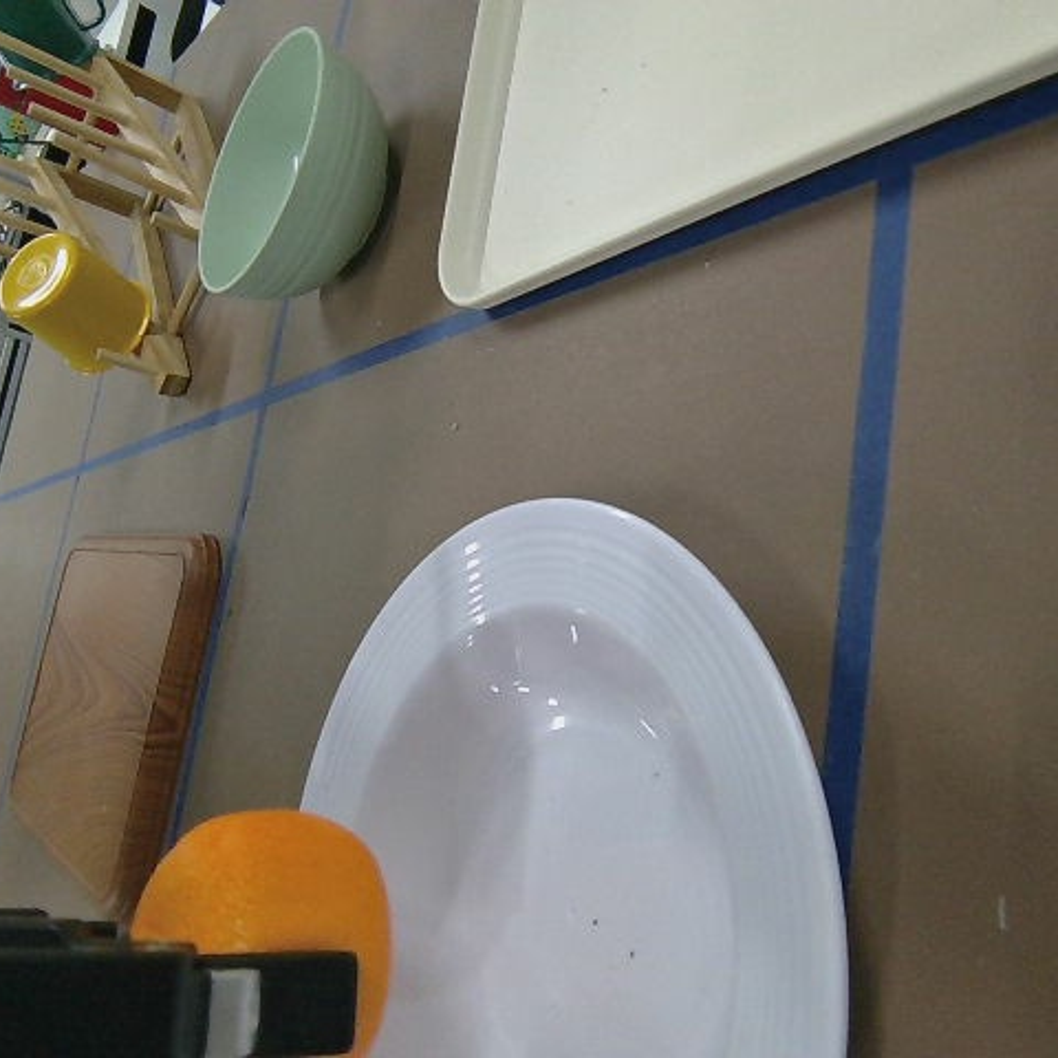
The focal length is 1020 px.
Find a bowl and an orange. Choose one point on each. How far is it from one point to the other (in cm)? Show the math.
Bowl: at (305, 236), depth ≈ 46.6 cm
Orange: at (276, 880), depth ≈ 25.0 cm
Gap in the image plane ≈ 22.3 cm
Depth gap = 46.6 - 25.0 = 21.6 cm
Straight-line distance = sqrt(gap in the image plane^2 + depth gap^2) = sqrt(22.3^2 + 21.6^2) = 31.0 cm
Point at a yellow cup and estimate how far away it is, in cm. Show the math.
Position in the image: (60, 292)
Opposite edges: (44, 341), (105, 263)
Span in the image = sqrt((105 - 44)^2 + (341 - 263)^2) = 99 px
Physical span ≈ 6.6 cm
Distance from the camera = focal length * physical span / span in the image = 1020 * 6.6 / 99 = 68.0 cm
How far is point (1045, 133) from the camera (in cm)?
22.9
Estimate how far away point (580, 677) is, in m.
0.286
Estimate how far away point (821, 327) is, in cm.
26.8
